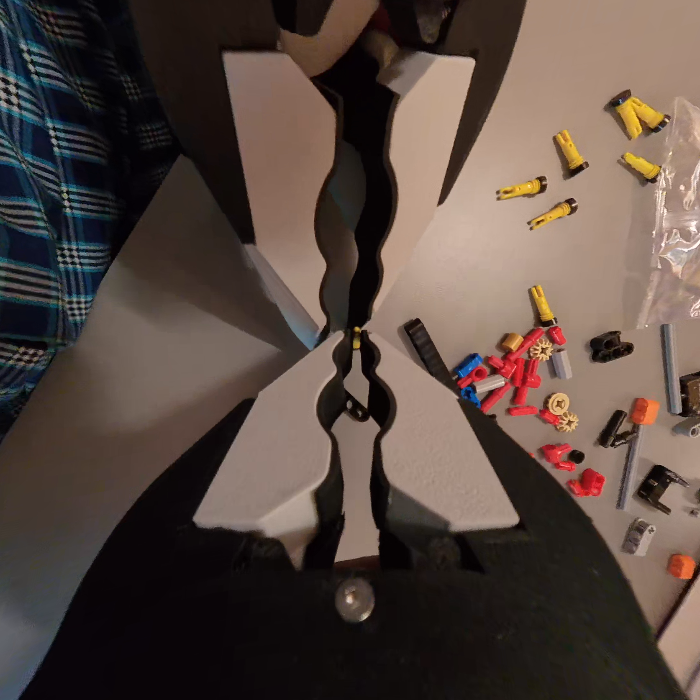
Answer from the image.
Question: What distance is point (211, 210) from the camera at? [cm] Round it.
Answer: Roughly 15 cm.

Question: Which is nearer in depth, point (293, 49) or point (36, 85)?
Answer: Point (293, 49).

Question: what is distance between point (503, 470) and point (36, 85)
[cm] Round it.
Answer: Roughly 18 cm.

